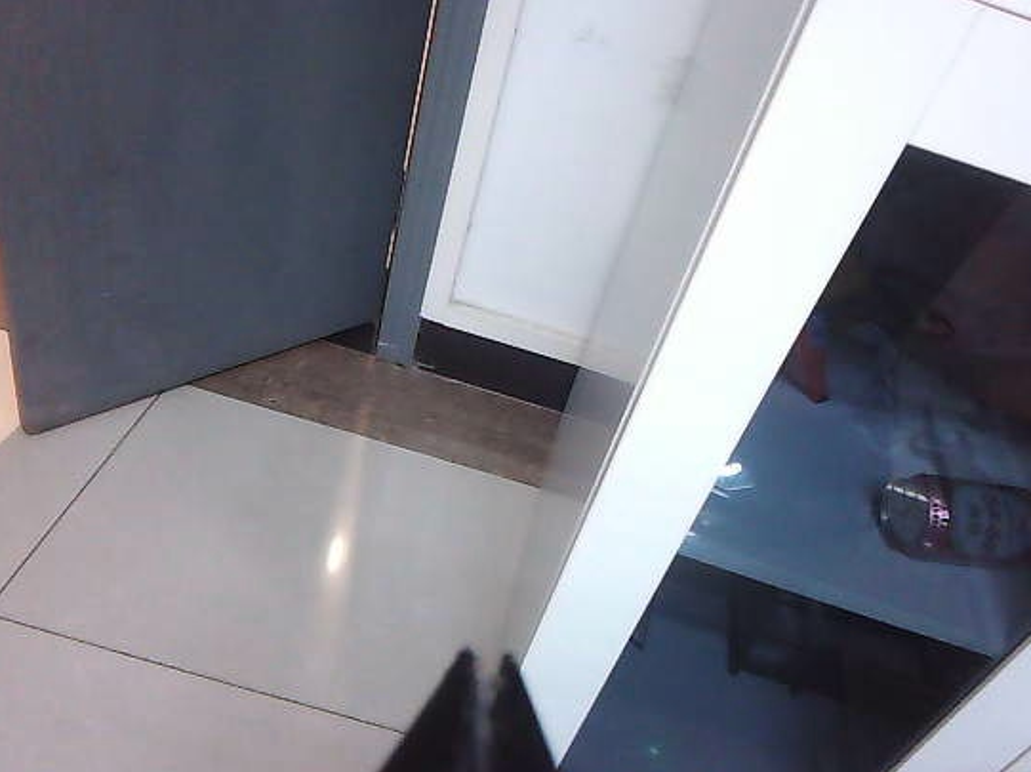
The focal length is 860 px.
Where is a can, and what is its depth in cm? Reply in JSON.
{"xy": [963, 521], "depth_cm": 65.8}
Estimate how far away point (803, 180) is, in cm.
44.7
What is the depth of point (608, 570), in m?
0.647
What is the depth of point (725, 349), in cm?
51.5
